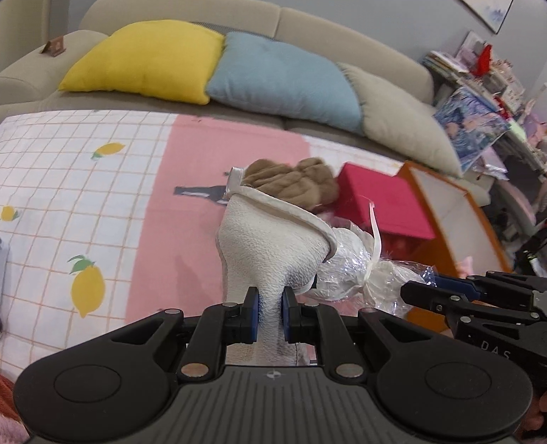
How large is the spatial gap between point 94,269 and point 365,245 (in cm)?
30.0

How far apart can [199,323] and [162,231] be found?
0.895ft

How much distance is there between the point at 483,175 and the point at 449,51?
3.311 feet

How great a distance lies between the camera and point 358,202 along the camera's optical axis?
0.293 meters

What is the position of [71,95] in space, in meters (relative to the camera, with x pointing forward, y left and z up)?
(0.484, 0.534, 0.344)

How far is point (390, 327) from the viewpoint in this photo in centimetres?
8.2

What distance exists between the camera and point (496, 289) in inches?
5.79

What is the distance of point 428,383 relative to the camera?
0.151 feet

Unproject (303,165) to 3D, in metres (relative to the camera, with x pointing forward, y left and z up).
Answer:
(0.337, -0.038, 0.074)

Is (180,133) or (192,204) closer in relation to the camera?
(192,204)

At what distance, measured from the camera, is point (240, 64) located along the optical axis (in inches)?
22.10

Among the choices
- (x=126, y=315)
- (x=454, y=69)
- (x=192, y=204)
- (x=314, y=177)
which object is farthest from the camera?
(x=454, y=69)

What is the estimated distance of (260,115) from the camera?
24.49 inches

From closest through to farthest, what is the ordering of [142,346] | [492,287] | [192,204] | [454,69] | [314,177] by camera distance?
[142,346]
[492,287]
[314,177]
[192,204]
[454,69]

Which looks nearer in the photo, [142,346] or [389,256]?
[142,346]

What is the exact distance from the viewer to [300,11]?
3.393 ft

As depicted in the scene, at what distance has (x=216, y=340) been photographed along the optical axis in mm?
73

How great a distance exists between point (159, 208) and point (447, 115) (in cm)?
111.6

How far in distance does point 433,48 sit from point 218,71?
1496 mm

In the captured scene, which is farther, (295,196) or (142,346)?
(295,196)

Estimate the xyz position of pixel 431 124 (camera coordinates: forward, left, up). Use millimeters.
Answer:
(732, -534, 336)

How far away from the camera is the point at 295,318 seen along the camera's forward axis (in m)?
0.101

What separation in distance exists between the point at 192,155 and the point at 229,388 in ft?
1.440
